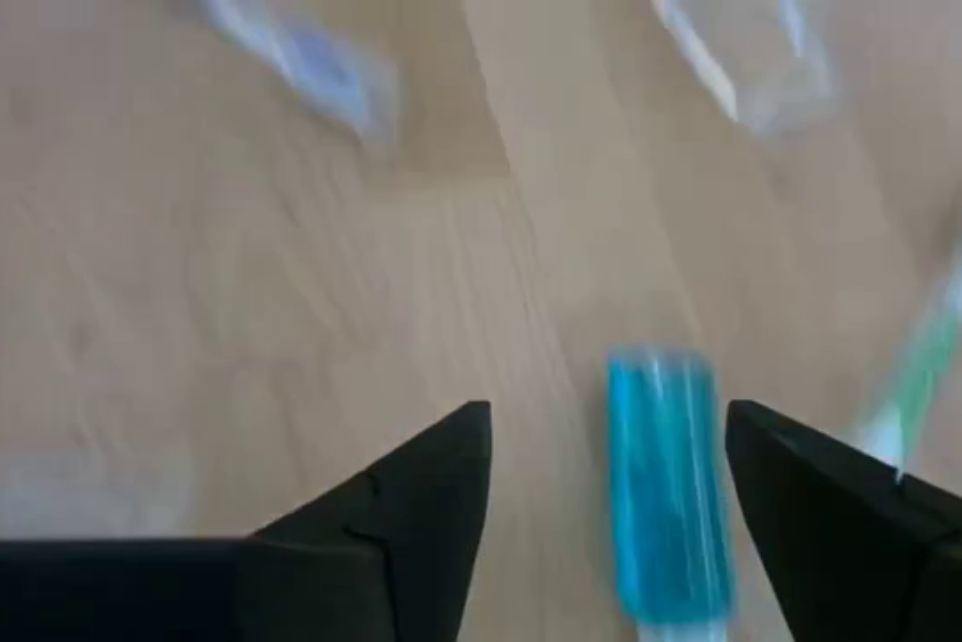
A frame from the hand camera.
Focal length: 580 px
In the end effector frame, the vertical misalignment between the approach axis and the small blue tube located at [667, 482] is 0.04 meters down.
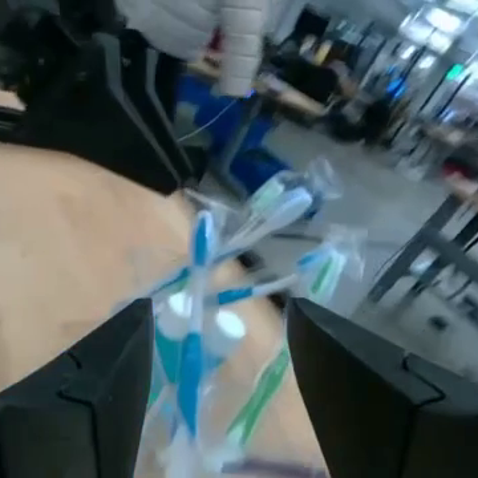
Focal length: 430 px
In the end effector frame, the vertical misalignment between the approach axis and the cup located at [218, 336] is 0.09 meters down.
